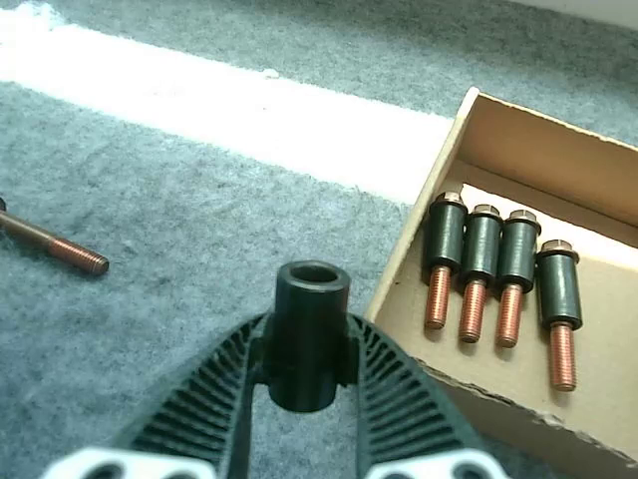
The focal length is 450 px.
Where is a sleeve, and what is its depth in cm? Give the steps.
Location: (311, 293)
Edge pixels: (300, 412), (314, 260)
Apparent size = √((314 − 300)² + (412 − 260)²) = 153 px
Actual size ≈ 4.0 cm
Distance = focal length × actual size / apparent size = 450 × 4.0 / 153 = 11.8 cm
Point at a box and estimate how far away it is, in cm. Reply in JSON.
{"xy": [528, 140], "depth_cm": 24.9}
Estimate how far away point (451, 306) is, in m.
0.224
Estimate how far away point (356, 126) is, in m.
0.292
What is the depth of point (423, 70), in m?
0.330
